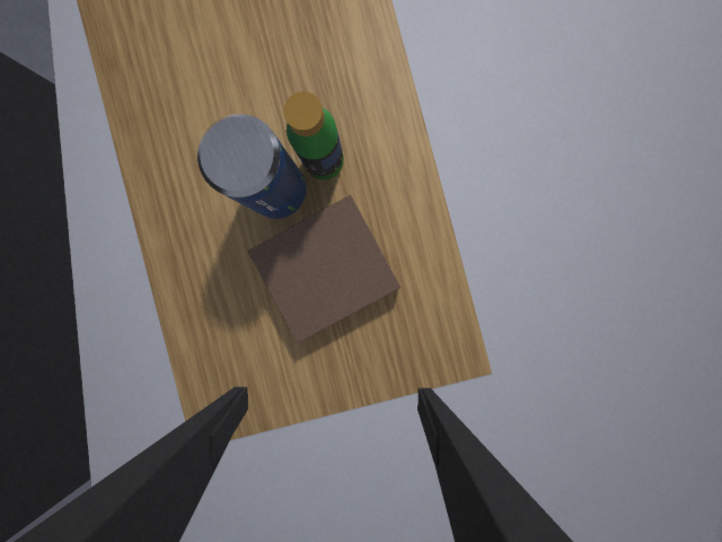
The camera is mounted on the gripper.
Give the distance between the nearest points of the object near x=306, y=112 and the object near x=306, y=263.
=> about 0.031 m
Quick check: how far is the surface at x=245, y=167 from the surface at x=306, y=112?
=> about 0.064 m
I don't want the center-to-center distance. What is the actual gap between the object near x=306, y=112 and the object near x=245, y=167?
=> about 0.006 m
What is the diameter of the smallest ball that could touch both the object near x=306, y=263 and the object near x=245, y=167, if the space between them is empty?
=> about 0.016 m
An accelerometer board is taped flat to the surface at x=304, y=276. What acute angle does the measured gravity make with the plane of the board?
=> about 90°
